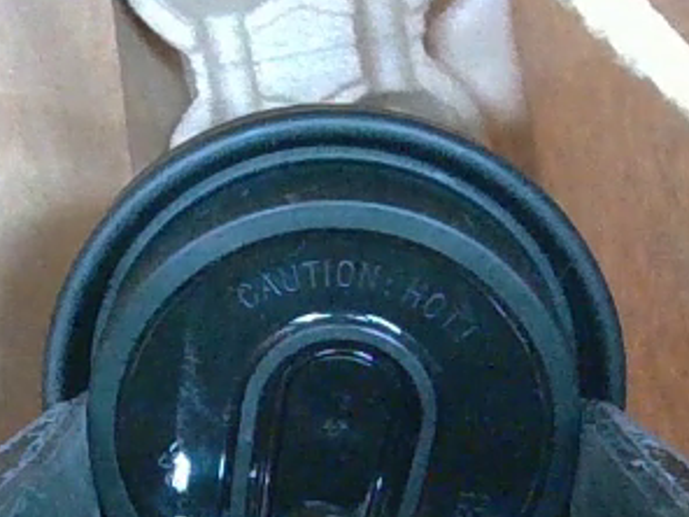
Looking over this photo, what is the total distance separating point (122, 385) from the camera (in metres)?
0.124

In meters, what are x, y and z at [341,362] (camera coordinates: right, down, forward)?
(0.000, 0.013, 0.122)

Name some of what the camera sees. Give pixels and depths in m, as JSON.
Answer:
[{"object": "lidded black coffee cup", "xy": [334, 331], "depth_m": 0.121}]

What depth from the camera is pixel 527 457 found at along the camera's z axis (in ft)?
0.411

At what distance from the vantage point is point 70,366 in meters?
0.133

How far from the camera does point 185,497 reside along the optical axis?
0.126 m

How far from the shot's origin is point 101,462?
125 millimetres

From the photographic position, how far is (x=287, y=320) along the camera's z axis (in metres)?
0.122

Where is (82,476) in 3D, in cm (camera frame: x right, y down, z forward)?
(-3.2, 2.6, 12.1)

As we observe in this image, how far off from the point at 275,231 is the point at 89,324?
0.097 ft

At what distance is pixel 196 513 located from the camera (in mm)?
126

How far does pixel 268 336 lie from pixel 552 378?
0.035m

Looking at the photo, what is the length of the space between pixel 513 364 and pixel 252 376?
3.2 cm

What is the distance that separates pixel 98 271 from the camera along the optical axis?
132 millimetres

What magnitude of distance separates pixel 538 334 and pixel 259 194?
0.125ft
